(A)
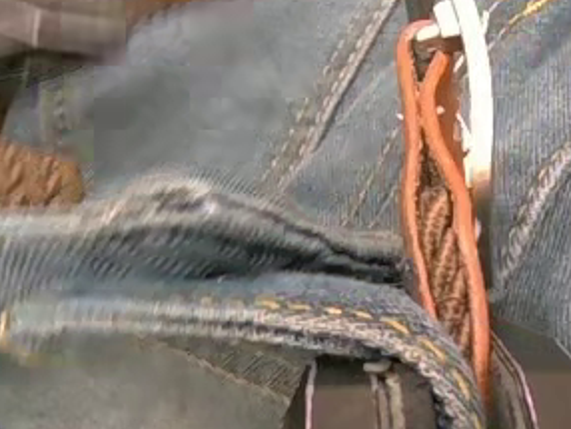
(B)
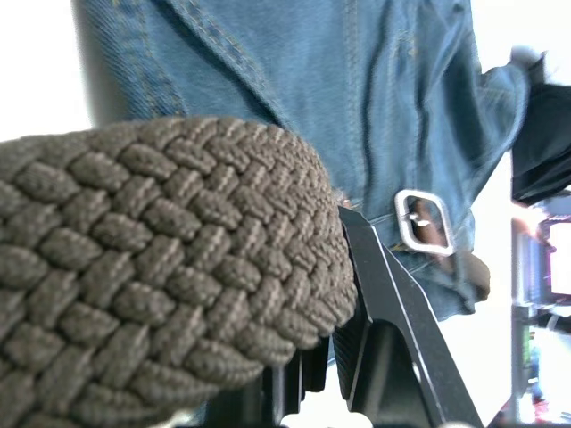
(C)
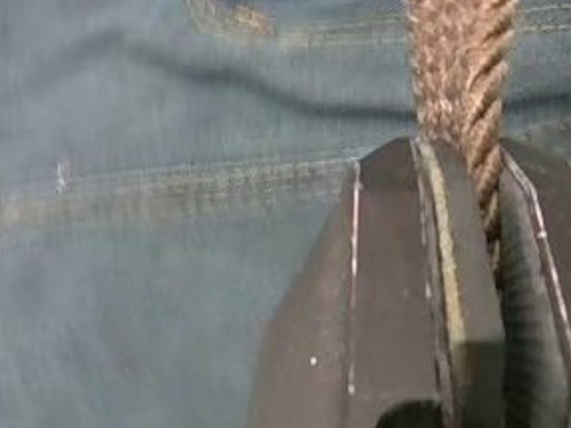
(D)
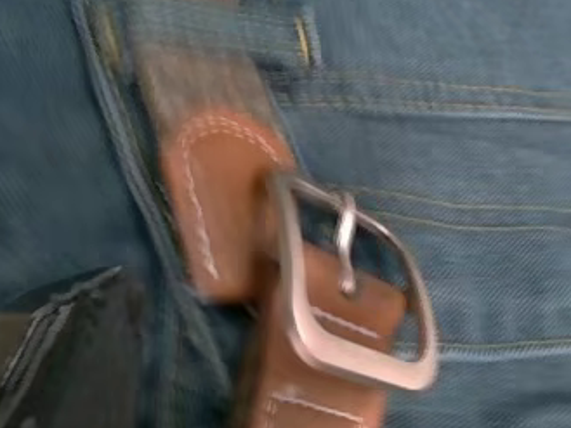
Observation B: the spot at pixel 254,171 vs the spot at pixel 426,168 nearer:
The spot at pixel 254,171
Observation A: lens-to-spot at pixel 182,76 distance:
22.5 cm
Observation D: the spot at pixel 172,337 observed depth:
12.2 cm
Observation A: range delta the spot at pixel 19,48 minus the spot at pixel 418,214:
7.0 cm
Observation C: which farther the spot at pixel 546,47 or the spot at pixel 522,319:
The spot at pixel 546,47
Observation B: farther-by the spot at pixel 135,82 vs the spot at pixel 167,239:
5.7 cm
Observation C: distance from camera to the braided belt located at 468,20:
8.5 cm
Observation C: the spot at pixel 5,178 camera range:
25.4 cm
